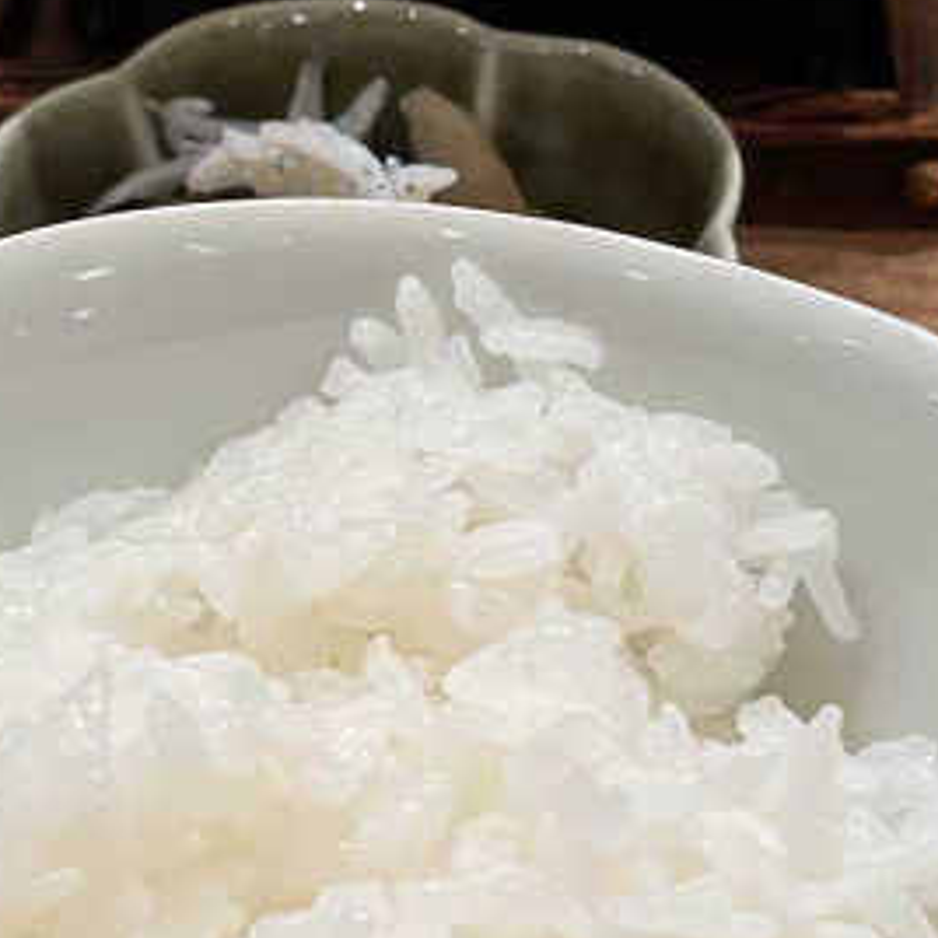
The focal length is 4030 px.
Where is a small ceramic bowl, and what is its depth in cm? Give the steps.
Pixel: (498, 75)
Edges: (8, 117), (722, 124)
Apparent size = sqrt((722 - 8)^2 + (124 - 117)^2) = 714 px
Real size ≈ 7.5 cm
Depth = focal length * real size / apparent size = 4030 * 7.5 / 714 = 42.3 cm
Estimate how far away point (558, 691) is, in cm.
32.2
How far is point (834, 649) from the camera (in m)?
0.339
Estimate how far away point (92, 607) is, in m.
0.329
